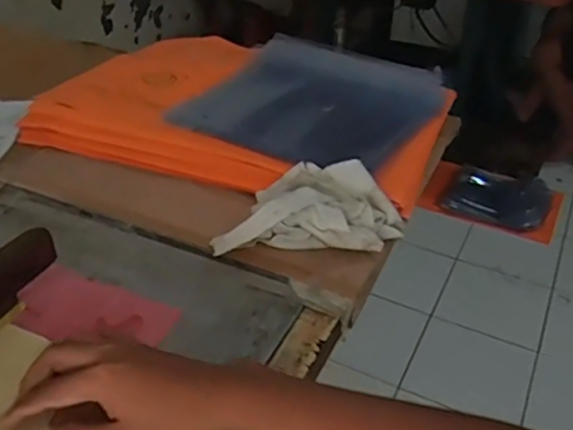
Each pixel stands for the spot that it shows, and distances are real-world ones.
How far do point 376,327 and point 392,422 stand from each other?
1.532 metres

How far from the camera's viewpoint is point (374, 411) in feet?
1.559

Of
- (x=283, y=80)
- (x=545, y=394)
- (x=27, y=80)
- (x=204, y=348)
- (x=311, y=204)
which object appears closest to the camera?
(x=204, y=348)

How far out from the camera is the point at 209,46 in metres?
1.049

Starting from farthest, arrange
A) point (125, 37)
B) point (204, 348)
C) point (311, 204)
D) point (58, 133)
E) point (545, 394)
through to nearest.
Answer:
point (125, 37) → point (545, 394) → point (58, 133) → point (311, 204) → point (204, 348)

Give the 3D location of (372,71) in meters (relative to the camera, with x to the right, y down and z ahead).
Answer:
(0.126, -0.209, 0.908)

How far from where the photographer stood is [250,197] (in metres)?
0.737

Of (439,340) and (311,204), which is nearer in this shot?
(311,204)

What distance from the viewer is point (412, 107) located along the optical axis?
36.33 inches

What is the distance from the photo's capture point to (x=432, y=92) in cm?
92.3

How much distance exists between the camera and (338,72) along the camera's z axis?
92.5cm

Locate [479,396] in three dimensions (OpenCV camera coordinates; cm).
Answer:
(59.1, 55.4, 197.0)

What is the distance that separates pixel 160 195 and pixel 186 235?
82mm

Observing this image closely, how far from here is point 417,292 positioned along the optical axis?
78.38 inches

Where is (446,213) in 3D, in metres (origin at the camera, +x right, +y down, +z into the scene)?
(0.610, -0.008, 2.413)

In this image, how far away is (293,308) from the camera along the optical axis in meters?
0.597

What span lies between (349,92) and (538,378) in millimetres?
1357

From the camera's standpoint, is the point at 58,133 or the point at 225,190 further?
the point at 58,133

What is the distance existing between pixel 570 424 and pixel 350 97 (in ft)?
4.880

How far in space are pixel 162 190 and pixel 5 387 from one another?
0.989ft

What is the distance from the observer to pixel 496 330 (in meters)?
1.917

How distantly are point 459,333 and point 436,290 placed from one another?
15.4 centimetres

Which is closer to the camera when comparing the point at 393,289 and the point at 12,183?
the point at 12,183
